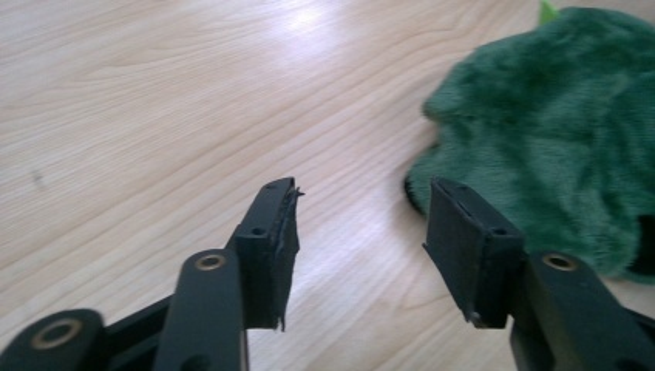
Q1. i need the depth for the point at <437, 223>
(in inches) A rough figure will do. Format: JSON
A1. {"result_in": 4}

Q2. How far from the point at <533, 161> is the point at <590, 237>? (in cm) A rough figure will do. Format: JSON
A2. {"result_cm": 4}

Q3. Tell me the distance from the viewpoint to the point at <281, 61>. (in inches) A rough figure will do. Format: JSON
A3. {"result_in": 9}

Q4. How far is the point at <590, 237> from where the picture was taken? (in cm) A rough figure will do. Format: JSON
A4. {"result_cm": 15}

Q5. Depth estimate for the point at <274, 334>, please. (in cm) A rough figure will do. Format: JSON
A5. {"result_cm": 15}

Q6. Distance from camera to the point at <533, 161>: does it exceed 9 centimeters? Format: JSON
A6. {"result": true}

